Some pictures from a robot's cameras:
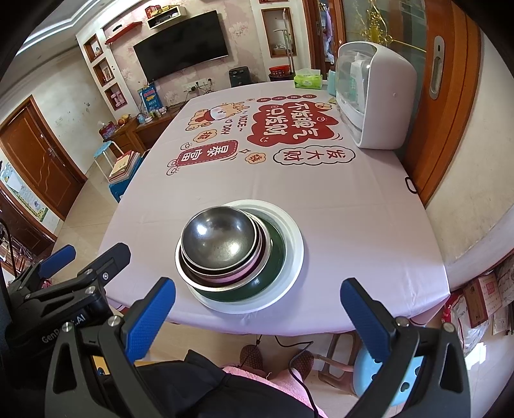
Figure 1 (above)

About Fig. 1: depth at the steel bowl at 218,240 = 27.2 centimeters
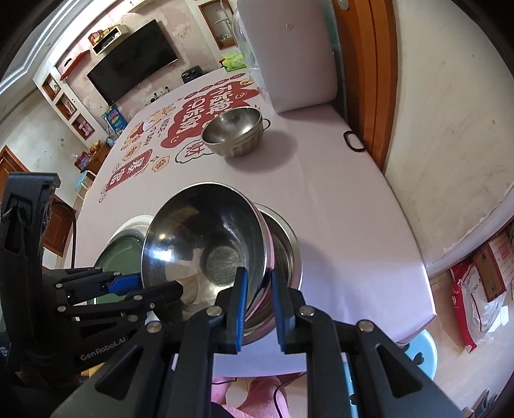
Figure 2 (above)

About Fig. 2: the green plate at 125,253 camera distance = 28.2 centimeters
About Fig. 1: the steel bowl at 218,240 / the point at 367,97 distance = 43.0 centimeters
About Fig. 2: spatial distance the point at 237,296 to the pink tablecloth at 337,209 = 18.3 centimeters
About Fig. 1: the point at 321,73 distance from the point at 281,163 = 148.2 centimeters
